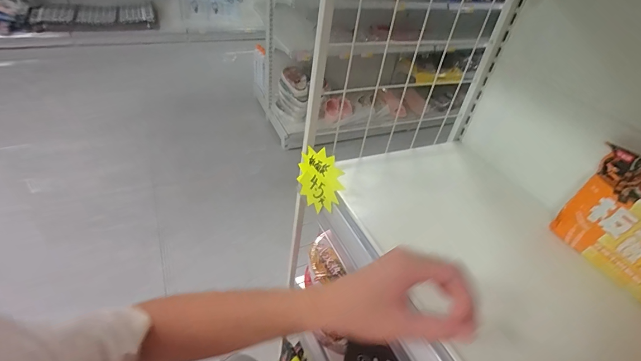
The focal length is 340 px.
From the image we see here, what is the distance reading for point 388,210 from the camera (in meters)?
0.47

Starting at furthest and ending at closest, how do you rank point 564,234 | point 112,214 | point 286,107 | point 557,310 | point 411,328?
1. point 286,107
2. point 112,214
3. point 564,234
4. point 557,310
5. point 411,328

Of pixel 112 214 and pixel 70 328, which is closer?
pixel 70 328

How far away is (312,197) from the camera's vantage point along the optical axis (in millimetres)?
485

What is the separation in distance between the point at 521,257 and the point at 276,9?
167.8 centimetres

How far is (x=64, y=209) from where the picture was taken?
1537 millimetres

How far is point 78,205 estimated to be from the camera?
1.56 metres

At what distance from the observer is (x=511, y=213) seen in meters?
0.50

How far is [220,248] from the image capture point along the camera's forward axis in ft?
5.41

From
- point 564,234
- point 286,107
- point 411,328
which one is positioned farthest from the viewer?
point 286,107

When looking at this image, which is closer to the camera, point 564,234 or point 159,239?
point 564,234

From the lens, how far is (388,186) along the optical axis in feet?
1.67

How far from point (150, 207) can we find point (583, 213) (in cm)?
155.5

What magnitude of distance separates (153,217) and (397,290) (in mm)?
1504

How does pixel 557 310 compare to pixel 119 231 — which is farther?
pixel 119 231

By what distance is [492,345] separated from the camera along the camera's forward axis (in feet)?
1.09

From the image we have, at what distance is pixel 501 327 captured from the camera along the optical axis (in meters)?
0.35

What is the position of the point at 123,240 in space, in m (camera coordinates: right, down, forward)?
(-0.898, 0.271, 1.533)

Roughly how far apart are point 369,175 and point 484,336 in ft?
0.87

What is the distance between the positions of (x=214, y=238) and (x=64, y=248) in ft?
2.08

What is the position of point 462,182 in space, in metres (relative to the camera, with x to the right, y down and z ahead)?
(0.224, 0.003, 0.532)

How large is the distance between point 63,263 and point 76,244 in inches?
4.26

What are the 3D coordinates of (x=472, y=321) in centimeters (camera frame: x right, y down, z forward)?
(12.1, 11.2, 26.6)
